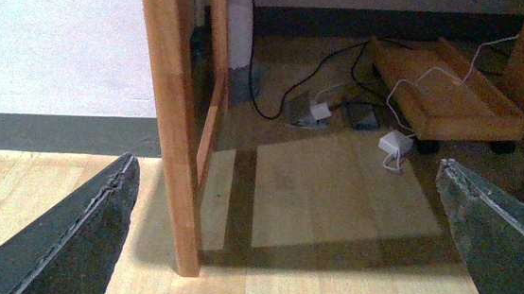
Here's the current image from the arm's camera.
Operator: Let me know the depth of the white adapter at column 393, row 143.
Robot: 88.4cm.
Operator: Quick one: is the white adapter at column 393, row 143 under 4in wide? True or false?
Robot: True.
